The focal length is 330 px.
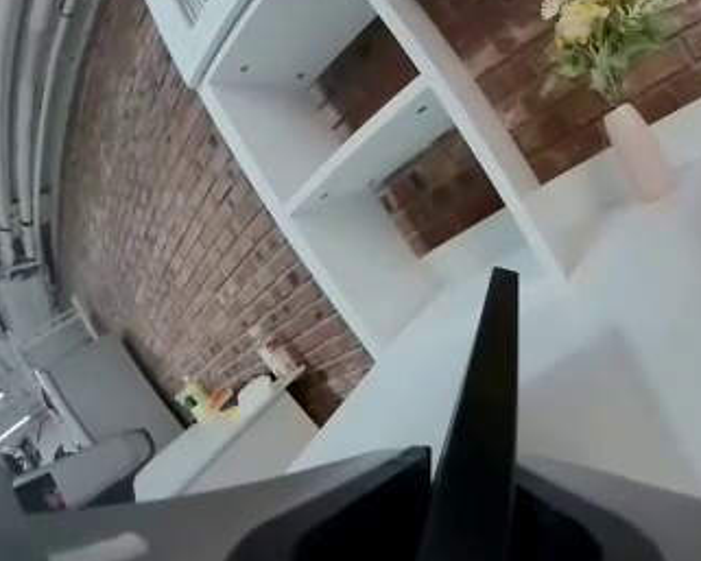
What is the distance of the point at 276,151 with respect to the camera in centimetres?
48.6

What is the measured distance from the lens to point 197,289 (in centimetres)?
127.4

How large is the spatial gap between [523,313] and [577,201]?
0.271 metres

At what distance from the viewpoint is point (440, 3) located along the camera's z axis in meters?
0.480

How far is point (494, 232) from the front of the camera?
1.688 ft

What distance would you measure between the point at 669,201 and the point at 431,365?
33.3 centimetres

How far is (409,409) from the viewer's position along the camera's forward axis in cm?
28.1

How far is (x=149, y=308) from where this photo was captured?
1.636m

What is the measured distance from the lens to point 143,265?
1.487 metres

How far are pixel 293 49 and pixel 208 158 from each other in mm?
593

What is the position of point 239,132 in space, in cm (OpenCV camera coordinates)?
(-16.3, -20.4, 45.3)

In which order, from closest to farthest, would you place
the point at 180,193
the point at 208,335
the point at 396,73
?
the point at 396,73, the point at 180,193, the point at 208,335

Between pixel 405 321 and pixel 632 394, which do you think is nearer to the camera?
pixel 632 394

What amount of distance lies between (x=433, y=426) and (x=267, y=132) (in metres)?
0.463

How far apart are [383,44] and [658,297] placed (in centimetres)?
64.5

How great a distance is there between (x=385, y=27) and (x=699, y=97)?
23.01 inches

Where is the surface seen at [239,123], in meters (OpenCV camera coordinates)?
(-0.167, -0.221, 0.459)

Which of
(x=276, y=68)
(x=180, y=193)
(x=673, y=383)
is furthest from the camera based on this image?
(x=180, y=193)

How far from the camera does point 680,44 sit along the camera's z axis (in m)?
0.282

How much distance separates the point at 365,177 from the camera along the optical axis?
0.496 metres

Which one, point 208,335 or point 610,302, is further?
point 208,335

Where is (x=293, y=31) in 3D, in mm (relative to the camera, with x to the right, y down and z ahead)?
(-103, -360, 433)
